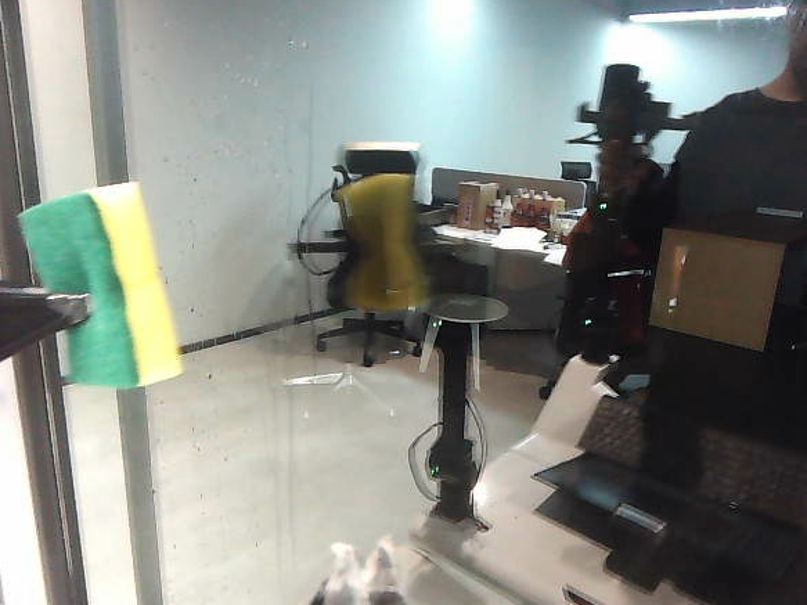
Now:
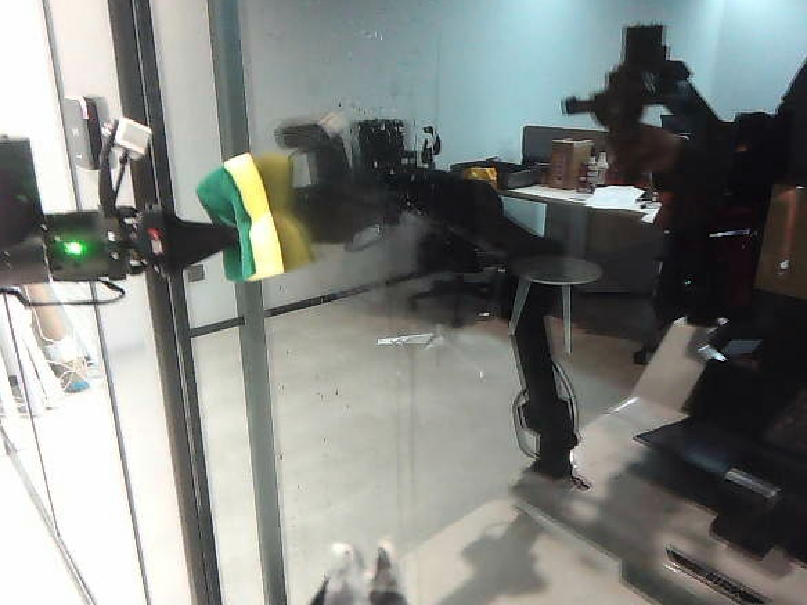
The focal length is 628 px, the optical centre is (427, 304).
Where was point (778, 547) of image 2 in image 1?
[667, 581]
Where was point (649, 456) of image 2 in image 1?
[547, 494]
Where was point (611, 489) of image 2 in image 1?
[511, 529]
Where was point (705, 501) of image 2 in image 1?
[599, 538]
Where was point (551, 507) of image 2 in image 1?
[452, 551]
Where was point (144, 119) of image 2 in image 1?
[13, 155]
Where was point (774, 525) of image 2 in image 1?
[664, 558]
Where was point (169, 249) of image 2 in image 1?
moved
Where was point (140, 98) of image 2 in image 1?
[9, 133]
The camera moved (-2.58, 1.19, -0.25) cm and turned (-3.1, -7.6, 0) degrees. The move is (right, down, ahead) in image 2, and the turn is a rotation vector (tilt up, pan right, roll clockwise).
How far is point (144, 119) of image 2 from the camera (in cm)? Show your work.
In image 1: (13, 155)
Lens distortion: small
Corrected for the turn = (13, 155) rotated by (3.1, 7.6, 0) degrees = (119, 131)
Parallax in x = 119 − 144 = -25 px
Pixels from centre = 119 − 427 = -308 px
Depth = (focal length × move right − pixels from centre × move ahead) ÷ parallax = (628 × (-2.58) − (-308) × (-0.25)) ÷ (-25) = (-1620.24 − 77) ÷ (-25) = -1697.24 ÷ (-25) = 67.9 cm
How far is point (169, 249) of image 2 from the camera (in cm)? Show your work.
In image 1: it moved, so can't triangulate
Estimated depth ≈ 52.6 cm
